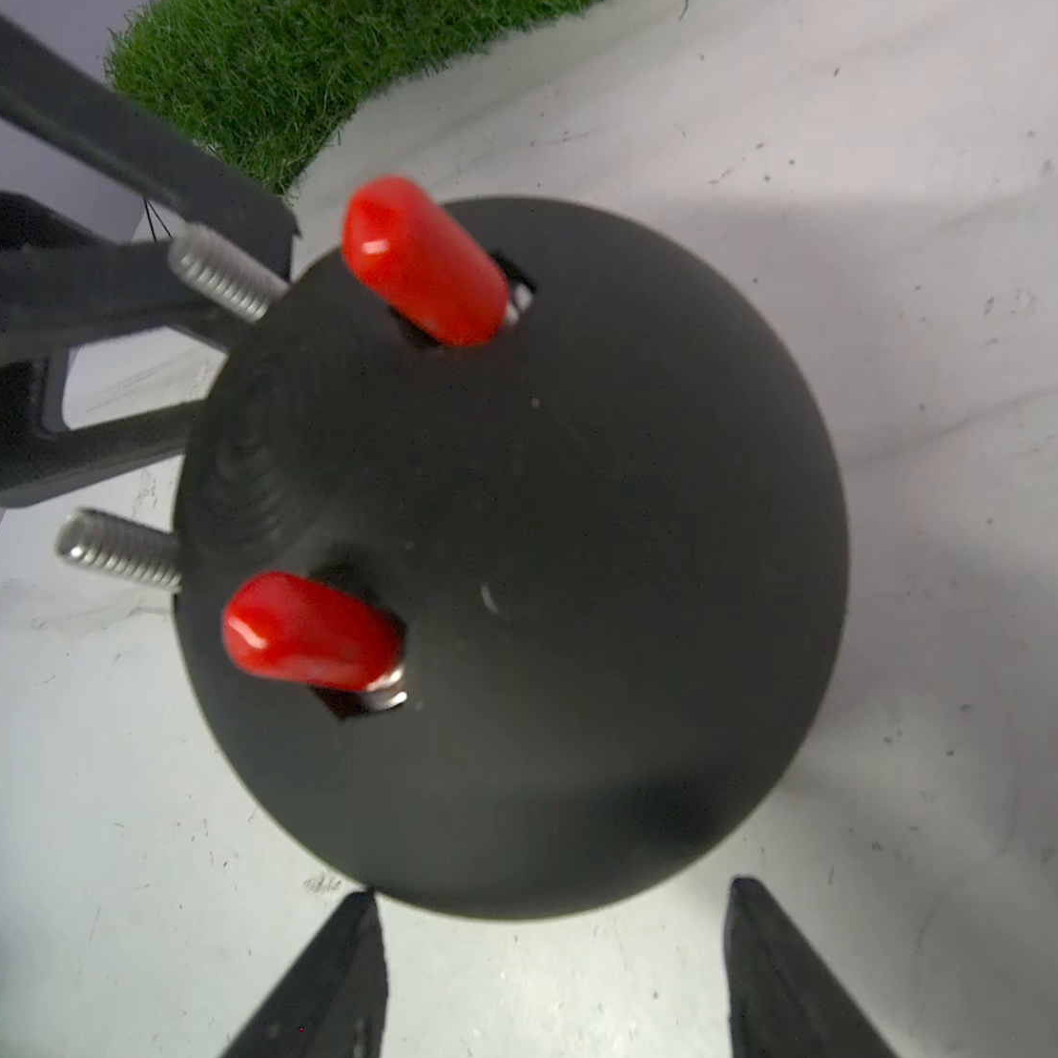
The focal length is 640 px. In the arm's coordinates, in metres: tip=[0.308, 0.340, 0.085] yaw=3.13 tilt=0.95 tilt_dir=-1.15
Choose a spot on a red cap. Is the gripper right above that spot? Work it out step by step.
Red cap: pixel (416, 259)
Where the gripper would land: (702, 883)
Error right in the image ≈ 0.012 m (as if seen from straight overhead; perspective puts the point's pixel left of the landing spot)
Error up in the image ≈ 0.067 m
Image right, in the arm's axes = (cos(yaw), sin(yaw)) = (cos(3.13), sin(3.13)) = (-1.000, 0.012)
Image up, in the arm's axes = (-sin(yaw), cos(yaw)) = (-0.012, -1.000)
Move = error right × image right + error up × image up = 0.012 × (-1.000, 0.012) + 0.067 × (-0.012, -1.000) = (-0.013, -0.067) m
New position = tip + move = (0.308, 0.340) + (-0.013, -0.067) = (0.295, 0.273) m
Distance to move = √((-0.013)² + (-0.067)²) = 0.068 m
Lined up (within 0.02 m)? 0.068 ≥ 0.02, so no
